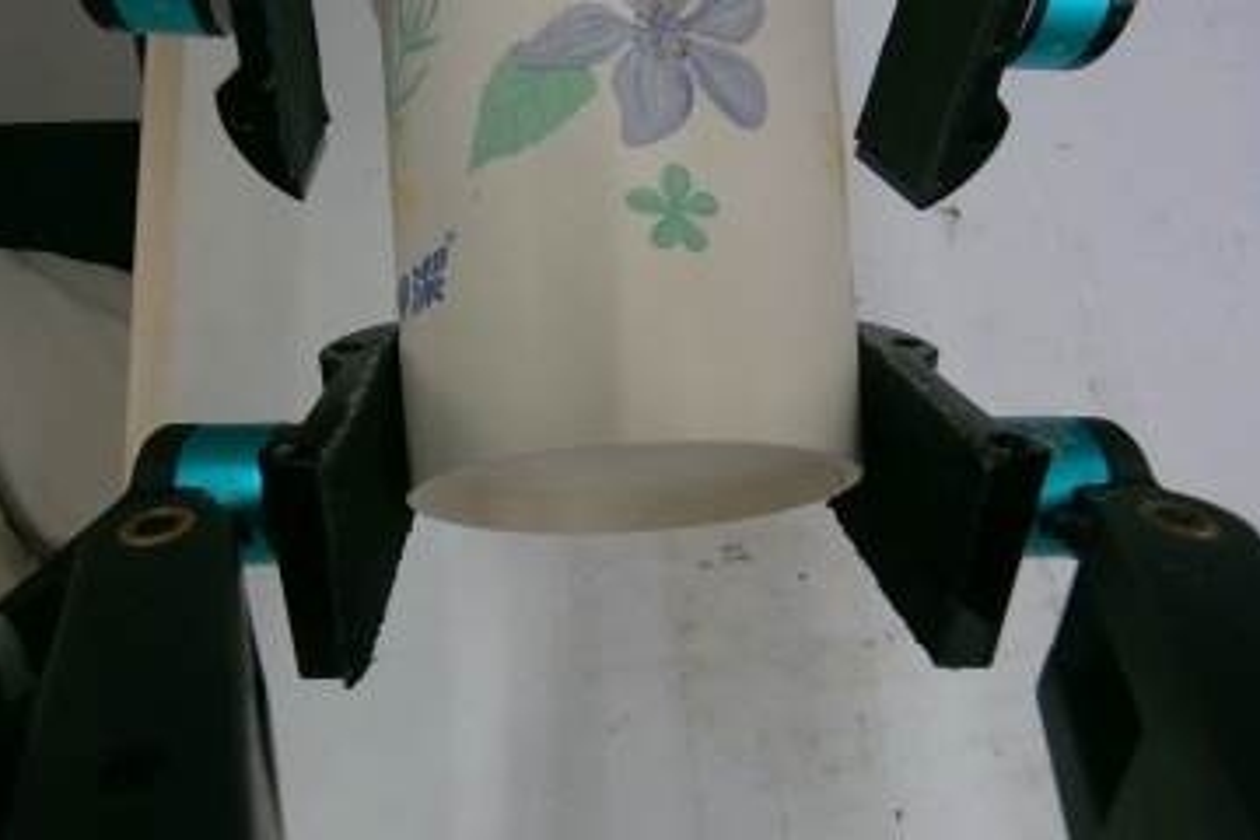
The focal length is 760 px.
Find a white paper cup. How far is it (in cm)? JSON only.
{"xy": [624, 288], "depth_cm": 6.7}
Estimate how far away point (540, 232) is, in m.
0.069
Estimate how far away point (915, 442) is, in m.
0.080
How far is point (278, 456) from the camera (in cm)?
6.9
